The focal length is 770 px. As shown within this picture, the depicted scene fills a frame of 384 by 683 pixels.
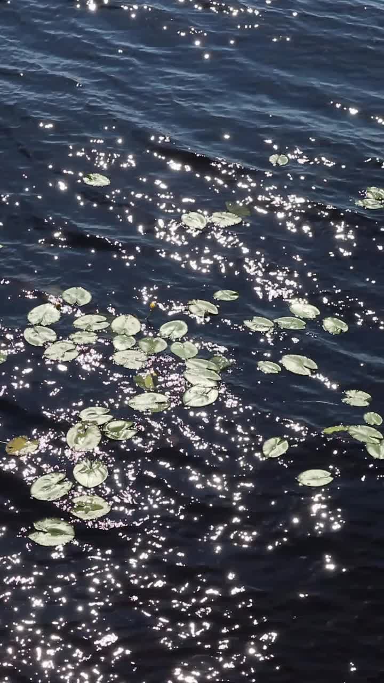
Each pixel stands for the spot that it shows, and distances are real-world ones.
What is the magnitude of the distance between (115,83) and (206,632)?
16.9 meters

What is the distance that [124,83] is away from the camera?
74.6 feet

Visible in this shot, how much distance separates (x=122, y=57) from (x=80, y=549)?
1717 cm

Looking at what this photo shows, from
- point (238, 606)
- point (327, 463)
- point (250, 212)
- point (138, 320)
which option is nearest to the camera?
point (238, 606)

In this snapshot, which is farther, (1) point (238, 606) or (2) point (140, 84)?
(2) point (140, 84)

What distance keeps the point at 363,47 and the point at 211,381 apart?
51.6 feet

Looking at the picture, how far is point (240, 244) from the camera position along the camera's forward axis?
17391mm

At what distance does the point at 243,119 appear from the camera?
21.4 meters

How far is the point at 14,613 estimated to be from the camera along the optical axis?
35.2 feet

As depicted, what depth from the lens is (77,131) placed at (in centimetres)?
2077

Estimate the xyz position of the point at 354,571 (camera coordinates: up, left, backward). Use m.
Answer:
(-3.41, -2.41, -11.52)

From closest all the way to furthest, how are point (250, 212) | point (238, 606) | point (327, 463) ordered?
point (238, 606), point (327, 463), point (250, 212)

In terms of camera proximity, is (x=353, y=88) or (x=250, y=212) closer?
(x=250, y=212)

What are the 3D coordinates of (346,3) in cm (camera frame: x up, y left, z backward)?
(1195, -548, -2741)

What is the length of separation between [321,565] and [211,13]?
20.6 meters

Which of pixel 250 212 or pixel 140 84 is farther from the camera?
pixel 140 84

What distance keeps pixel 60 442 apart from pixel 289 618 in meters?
4.71

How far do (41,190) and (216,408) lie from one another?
26.5 ft

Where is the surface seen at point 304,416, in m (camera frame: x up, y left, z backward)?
(-1.32, -1.99, -13.69)

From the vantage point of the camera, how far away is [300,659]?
34.2 feet

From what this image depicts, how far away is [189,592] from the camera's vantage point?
11086mm

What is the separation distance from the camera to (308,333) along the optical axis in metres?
15.3

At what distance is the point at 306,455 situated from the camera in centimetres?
1306
